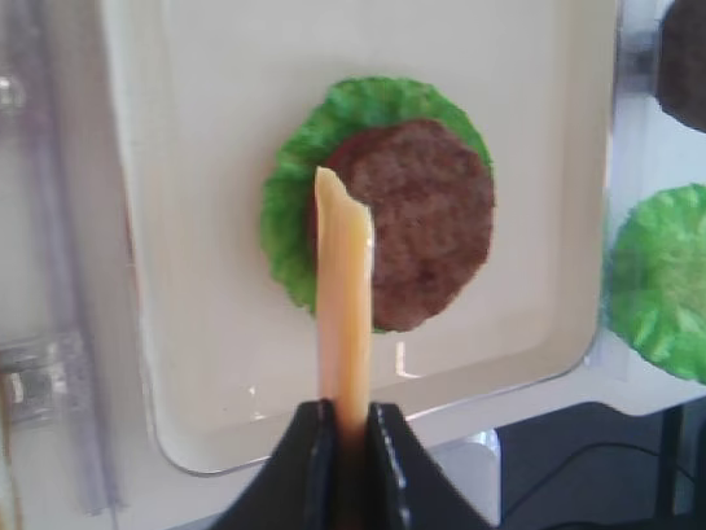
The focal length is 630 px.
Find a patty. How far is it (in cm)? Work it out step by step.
Pixel: (425, 184)
Endpoints: (394, 126), (449, 302)
Size in the image = √((449 - 394)² + (302 - 126)²) = 184 px
Real size ≈ 8.4 cm
Depth = focal length · real size / size in the image = 630 · 8.4 / 184 = 28.8 cm
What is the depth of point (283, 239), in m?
0.28
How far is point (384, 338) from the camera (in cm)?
33.6
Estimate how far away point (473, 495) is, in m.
0.72
